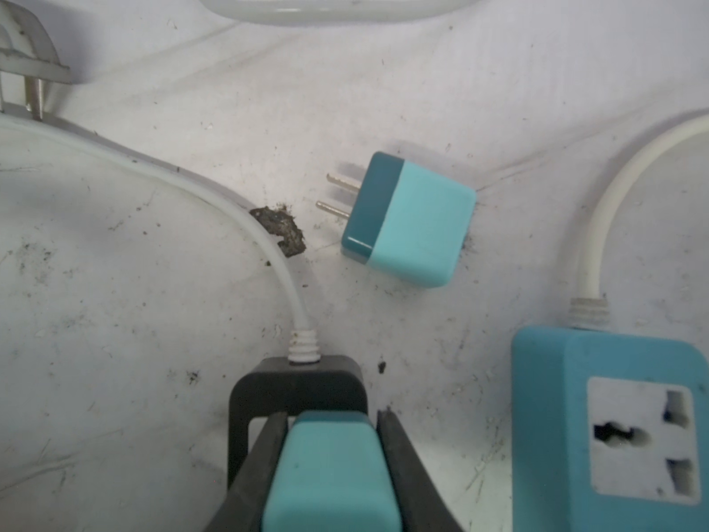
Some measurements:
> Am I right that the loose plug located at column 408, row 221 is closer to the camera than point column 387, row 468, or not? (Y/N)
N
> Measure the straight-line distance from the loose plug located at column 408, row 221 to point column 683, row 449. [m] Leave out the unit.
0.112
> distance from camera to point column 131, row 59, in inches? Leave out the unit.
5.9
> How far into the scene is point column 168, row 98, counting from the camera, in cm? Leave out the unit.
14.8
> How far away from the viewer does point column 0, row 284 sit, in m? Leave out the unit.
0.132
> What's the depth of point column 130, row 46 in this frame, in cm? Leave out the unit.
15.0
